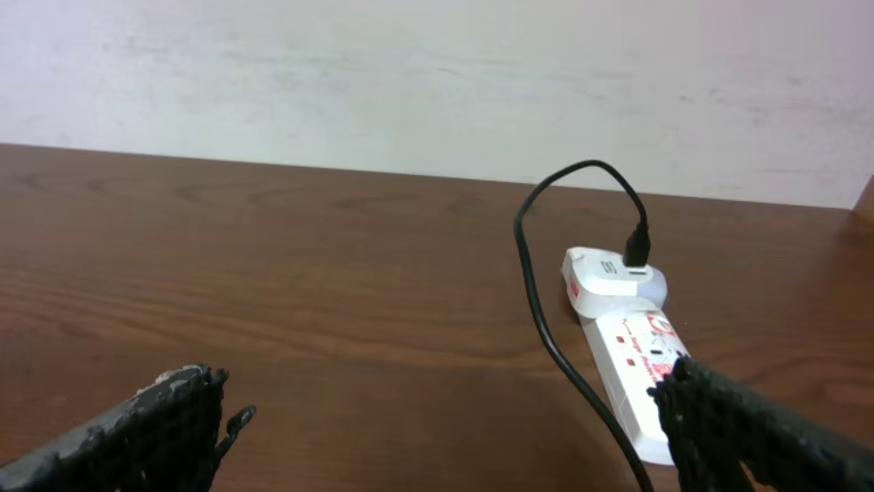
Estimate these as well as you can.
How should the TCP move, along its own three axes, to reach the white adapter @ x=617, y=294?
Right: 0.136m, then down: 0.100m, then forward: 0.213m
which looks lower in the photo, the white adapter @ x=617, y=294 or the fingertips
The fingertips
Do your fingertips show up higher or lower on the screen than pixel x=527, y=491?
Higher
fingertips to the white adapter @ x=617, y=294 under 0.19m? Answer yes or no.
No
